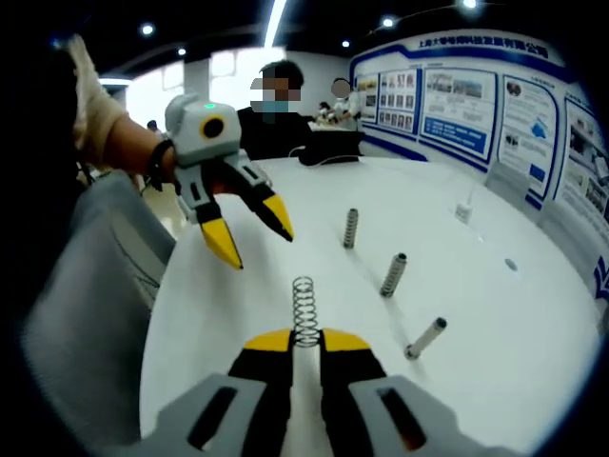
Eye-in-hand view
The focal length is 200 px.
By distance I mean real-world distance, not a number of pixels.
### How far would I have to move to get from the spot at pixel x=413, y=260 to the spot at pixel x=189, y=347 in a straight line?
0.299 m.

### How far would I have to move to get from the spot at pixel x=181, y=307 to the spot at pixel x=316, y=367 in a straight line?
0.159 m.

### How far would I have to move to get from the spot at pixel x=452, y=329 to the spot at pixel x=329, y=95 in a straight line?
4.945 m.

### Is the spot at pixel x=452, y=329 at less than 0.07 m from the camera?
No.

